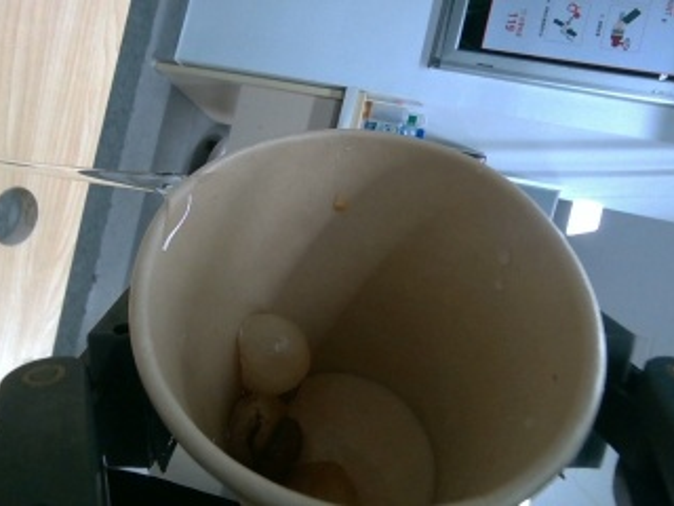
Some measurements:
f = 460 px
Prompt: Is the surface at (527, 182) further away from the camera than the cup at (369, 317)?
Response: yes

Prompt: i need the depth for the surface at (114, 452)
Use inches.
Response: 3 in

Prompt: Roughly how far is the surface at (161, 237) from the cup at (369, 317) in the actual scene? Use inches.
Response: 3 in

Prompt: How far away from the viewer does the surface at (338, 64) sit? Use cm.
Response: 146 cm

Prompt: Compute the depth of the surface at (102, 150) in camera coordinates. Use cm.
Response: 134 cm

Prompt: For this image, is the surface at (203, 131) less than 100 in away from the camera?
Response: yes

